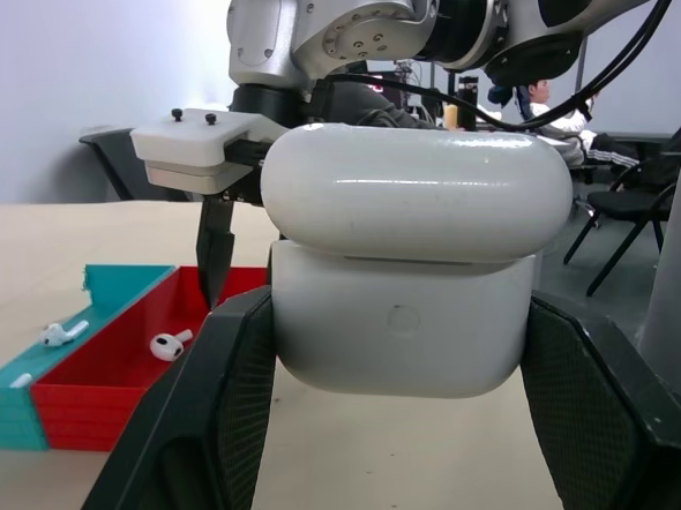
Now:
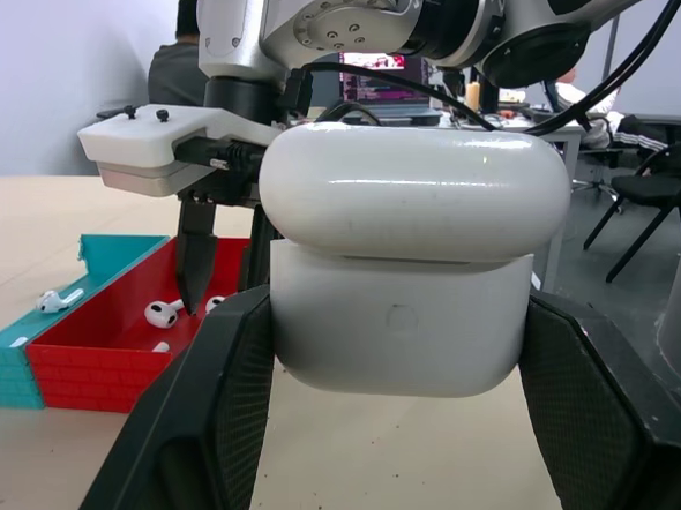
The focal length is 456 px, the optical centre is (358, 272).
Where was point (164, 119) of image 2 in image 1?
moved
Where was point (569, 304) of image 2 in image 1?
on the gripper
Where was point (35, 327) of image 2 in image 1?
[38, 362]
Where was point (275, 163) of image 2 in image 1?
on the gripper
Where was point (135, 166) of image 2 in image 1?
moved
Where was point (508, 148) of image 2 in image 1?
on the gripper
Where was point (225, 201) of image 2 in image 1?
moved
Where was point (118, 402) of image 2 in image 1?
hidden
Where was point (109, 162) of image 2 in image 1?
moved
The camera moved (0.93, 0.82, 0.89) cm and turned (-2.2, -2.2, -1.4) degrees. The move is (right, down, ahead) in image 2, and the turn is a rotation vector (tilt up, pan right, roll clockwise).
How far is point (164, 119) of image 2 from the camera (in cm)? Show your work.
Same point in image 1: it moved, so can't triangulate
Depth by eye ~ 18.4 cm
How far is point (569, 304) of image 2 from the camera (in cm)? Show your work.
Same point in image 1: it moves with the camera, so can't triangulate
Depth by eye ~ 8.4 cm
